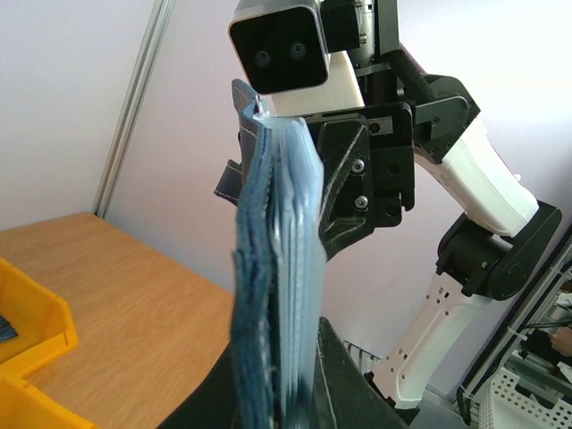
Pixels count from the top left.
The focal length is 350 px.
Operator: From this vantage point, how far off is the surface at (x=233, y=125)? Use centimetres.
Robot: 81.9
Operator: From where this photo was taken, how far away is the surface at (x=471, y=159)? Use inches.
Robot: 12.8
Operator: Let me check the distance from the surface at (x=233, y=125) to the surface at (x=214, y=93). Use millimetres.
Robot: 86
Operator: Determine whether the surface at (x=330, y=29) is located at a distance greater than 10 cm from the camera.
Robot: yes
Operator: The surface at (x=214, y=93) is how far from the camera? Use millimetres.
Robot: 815
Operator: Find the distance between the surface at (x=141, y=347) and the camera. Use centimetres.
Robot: 58.0
